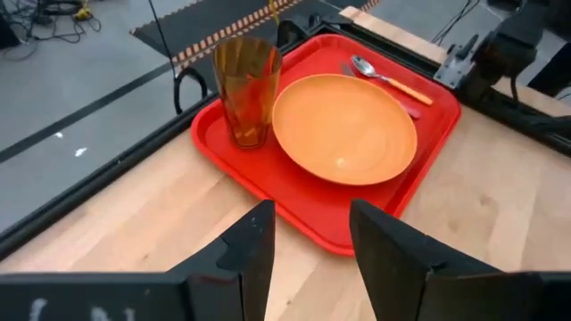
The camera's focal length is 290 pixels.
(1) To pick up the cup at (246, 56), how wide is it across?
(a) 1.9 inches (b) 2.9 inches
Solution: b
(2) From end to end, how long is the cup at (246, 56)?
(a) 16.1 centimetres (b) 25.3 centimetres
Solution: a
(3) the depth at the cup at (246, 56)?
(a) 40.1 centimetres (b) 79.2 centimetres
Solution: a
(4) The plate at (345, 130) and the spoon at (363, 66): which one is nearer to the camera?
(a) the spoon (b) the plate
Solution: b
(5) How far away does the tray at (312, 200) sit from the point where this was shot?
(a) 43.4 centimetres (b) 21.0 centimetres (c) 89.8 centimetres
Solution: a
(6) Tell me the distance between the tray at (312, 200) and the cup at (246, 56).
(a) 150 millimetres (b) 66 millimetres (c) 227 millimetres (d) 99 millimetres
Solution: c
